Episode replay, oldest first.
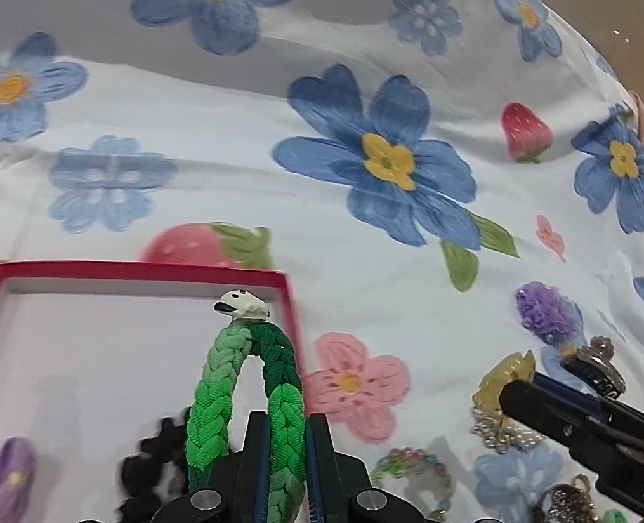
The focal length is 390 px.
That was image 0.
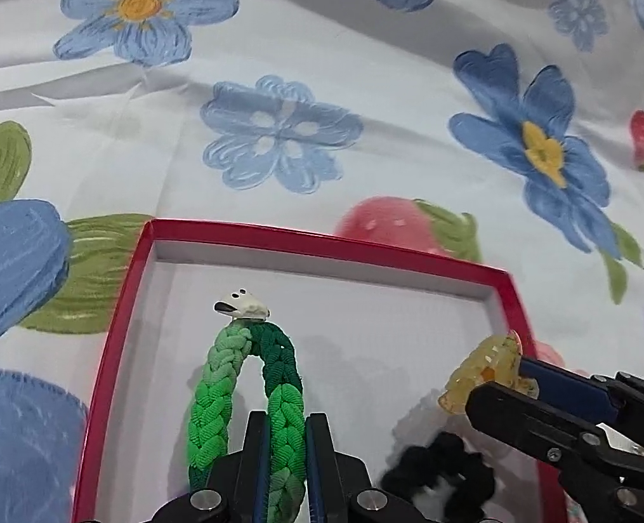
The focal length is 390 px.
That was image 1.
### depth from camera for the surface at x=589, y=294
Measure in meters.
0.282

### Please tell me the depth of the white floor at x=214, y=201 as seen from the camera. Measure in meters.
0.229

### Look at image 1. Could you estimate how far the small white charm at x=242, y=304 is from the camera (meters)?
0.138

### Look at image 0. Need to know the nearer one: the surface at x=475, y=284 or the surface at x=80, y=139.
surface at x=80, y=139

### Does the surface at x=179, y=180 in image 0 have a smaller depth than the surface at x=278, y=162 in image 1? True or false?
false

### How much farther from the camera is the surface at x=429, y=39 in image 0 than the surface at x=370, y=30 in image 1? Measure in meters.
0.134

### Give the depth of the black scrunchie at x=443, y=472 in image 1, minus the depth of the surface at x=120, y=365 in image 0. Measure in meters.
-0.071

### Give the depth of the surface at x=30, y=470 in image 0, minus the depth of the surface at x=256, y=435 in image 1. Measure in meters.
0.045

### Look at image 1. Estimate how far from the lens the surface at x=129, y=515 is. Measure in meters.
0.115

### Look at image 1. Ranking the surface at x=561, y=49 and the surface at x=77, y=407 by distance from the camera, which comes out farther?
surface at x=561, y=49

